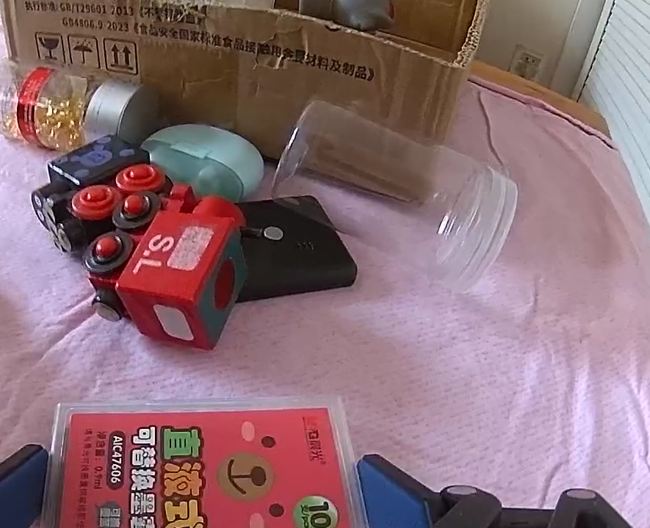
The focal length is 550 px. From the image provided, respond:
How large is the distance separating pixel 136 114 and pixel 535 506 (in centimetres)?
22.9

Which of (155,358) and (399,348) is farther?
(399,348)

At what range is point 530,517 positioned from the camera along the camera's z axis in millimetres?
88

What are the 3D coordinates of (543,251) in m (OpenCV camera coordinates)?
(0.114, -0.009, 0.266)

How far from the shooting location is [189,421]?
0.131 m

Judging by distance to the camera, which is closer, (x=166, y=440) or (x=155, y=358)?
(x=166, y=440)

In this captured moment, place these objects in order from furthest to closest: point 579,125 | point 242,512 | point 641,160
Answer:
point 641,160
point 579,125
point 242,512

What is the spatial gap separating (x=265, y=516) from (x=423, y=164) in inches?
6.41

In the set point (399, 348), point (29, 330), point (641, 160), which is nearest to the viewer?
point (29, 330)

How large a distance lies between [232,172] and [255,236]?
32 millimetres

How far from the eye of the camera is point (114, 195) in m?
0.193

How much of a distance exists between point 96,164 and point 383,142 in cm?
12.3

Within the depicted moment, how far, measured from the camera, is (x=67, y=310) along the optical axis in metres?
0.184

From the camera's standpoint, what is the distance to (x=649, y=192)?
2.430 ft

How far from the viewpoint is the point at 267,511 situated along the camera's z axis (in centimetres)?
11.8

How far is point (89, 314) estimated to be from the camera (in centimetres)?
18.4

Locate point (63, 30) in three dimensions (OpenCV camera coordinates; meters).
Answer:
(-0.130, -0.128, 0.247)

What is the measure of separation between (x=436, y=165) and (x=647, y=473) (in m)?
0.150

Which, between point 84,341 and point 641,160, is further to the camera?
point 641,160

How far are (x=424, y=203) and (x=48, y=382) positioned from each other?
176 millimetres

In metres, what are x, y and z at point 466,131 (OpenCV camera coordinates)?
(0.096, -0.088, 0.348)

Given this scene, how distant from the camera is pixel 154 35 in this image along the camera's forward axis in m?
0.238

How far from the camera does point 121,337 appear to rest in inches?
7.07
